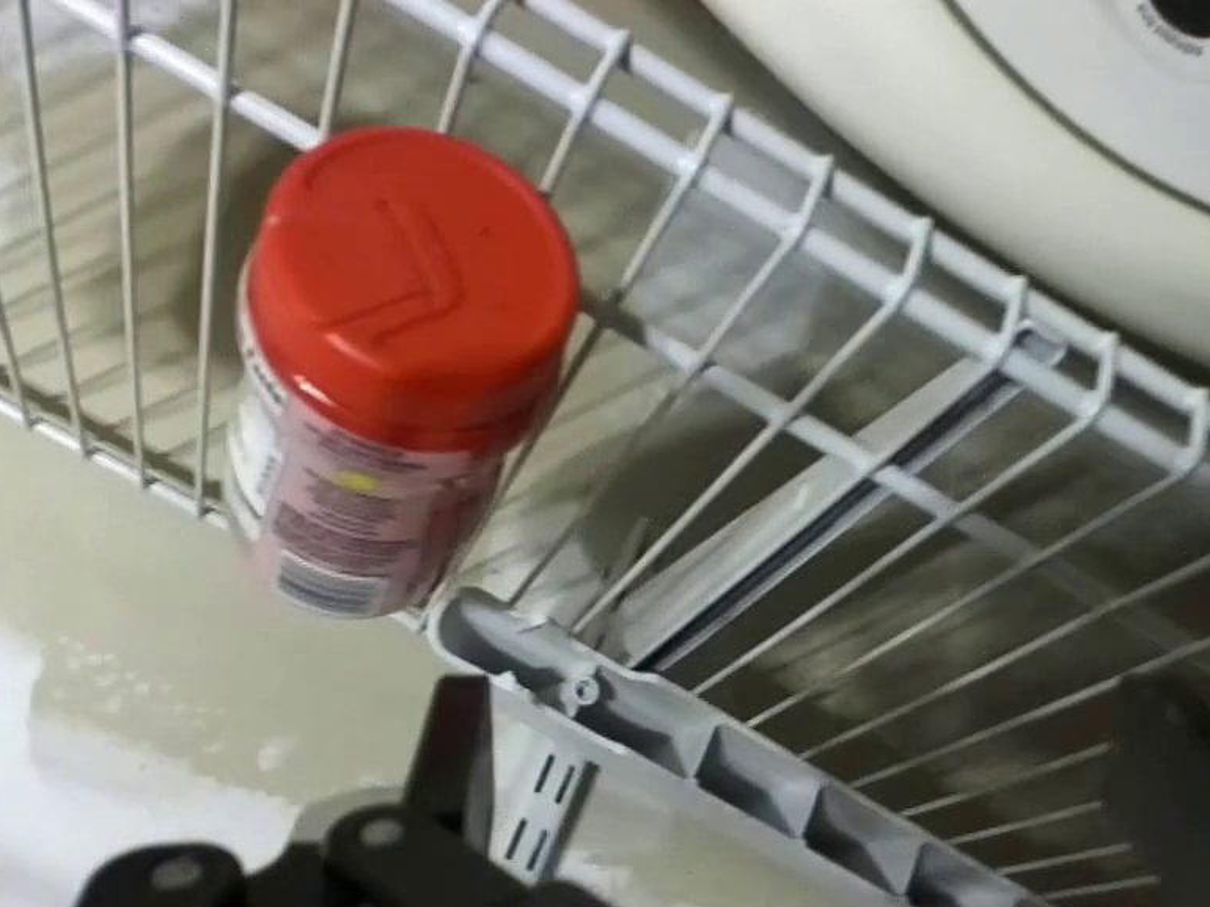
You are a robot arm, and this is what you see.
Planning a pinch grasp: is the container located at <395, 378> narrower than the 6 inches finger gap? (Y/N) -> Y
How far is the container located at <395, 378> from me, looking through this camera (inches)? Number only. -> 8.6
